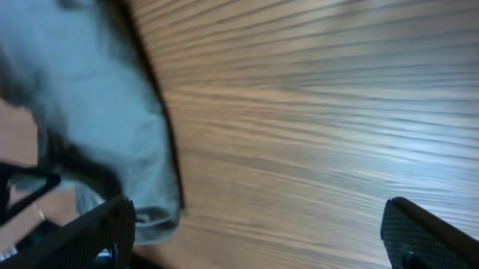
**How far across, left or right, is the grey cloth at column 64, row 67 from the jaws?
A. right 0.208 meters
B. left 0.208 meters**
B

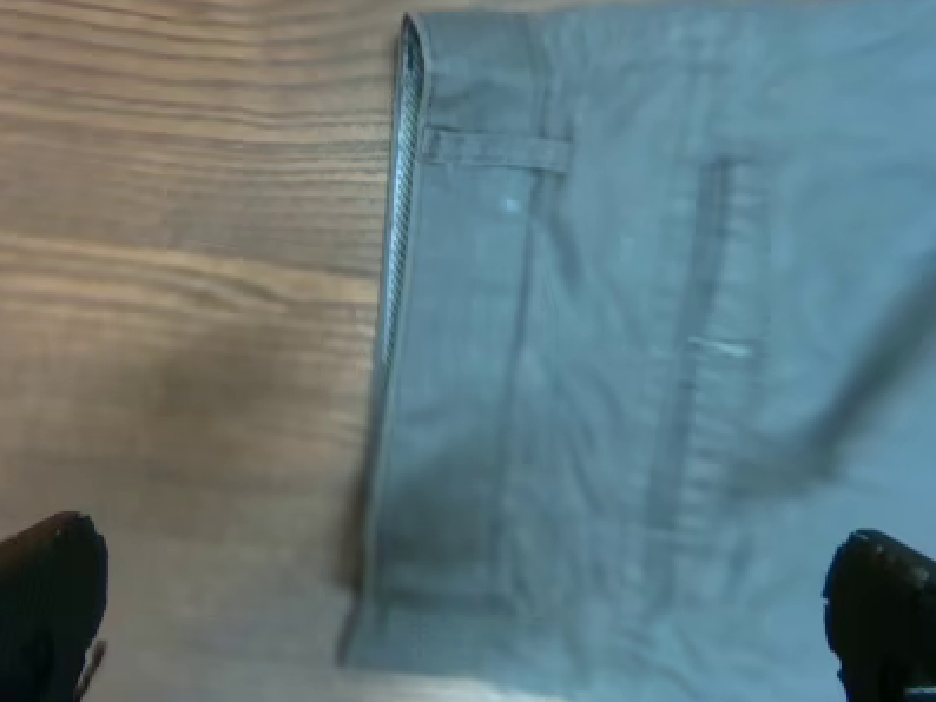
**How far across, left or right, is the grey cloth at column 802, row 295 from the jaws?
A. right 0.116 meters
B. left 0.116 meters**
A

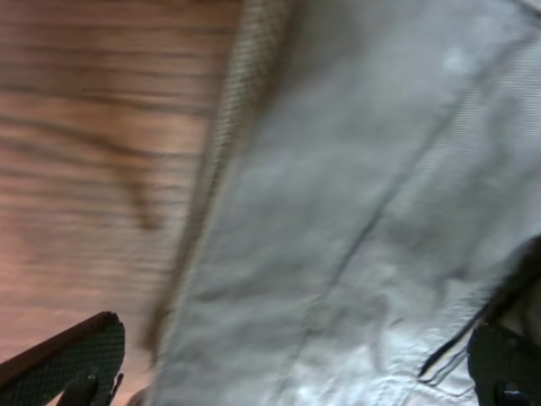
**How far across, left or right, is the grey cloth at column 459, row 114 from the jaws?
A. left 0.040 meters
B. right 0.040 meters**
B

